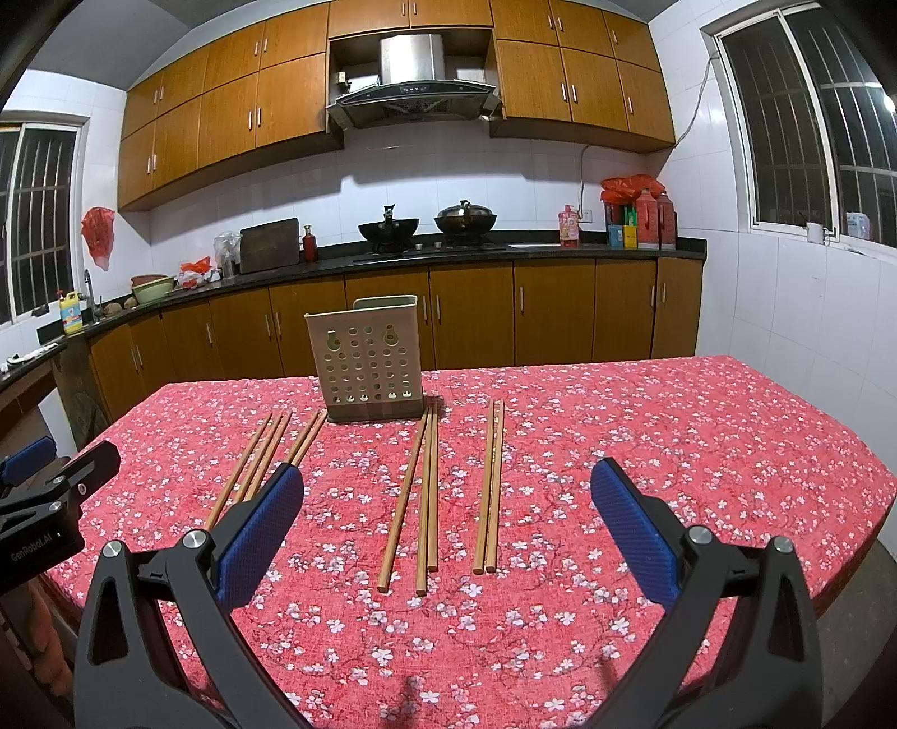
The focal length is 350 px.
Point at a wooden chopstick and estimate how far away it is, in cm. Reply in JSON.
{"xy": [384, 578], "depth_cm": 20.4}
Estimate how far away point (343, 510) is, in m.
0.274
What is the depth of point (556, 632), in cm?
15.7
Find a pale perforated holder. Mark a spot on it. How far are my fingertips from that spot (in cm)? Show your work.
Where the fingertips would meet: at (450, 459), depth ≈ 12.9 cm
Pale perforated holder: at (365, 350), depth ≈ 39.3 cm
Ahead = object depth − fingertip depth = 39.3 − 12.9 = 26.4 cm
Right of the fingertips ≈ -9.6 cm
Down from the fingertips ≈ -5.2 cm
Total distance = √(ahead² + right² + down²) = √(26.4² + (-9.6)² + (-5.2)²) = 28.6 cm
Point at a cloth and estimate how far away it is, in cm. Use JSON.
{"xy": [531, 644], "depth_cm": 15.2}
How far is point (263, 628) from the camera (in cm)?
15.5
